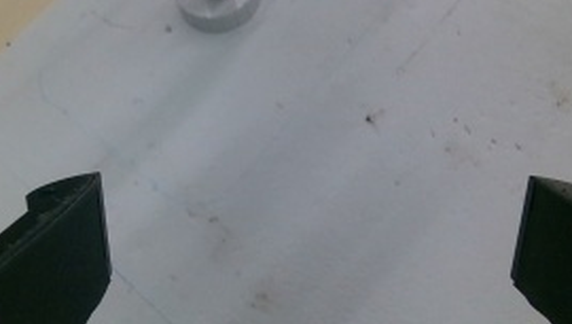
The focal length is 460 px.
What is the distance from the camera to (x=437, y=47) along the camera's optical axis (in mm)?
305

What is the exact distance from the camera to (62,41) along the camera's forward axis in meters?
0.33

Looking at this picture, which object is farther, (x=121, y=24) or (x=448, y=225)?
(x=121, y=24)

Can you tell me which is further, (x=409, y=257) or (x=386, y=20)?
(x=386, y=20)

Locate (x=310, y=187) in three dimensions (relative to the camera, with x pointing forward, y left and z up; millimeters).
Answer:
(277, -14, -15)

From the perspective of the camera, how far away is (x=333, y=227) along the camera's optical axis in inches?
10.55

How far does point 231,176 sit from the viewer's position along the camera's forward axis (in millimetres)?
283

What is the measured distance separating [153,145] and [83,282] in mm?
220

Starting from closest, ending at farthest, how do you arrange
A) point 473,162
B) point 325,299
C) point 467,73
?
point 325,299
point 473,162
point 467,73

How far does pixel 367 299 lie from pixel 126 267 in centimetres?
14.1

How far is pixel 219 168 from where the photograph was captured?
286 millimetres

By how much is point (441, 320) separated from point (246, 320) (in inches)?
4.13

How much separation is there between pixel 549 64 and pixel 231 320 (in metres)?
0.25

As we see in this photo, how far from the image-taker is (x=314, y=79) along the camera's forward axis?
30.3 cm

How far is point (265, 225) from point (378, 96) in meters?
0.11

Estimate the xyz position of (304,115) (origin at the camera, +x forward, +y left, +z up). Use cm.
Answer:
(29.4, -1.1, 2.9)

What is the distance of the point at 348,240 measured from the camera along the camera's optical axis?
0.27 metres

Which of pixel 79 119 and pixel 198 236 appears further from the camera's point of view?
pixel 79 119

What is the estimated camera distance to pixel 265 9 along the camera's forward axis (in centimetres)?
32.5

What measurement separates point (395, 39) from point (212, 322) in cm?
21.2

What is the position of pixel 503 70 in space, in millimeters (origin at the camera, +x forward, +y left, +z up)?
(295, -136, 57)

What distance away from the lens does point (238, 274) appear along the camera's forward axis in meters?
0.26

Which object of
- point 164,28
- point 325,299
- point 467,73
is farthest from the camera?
point 164,28
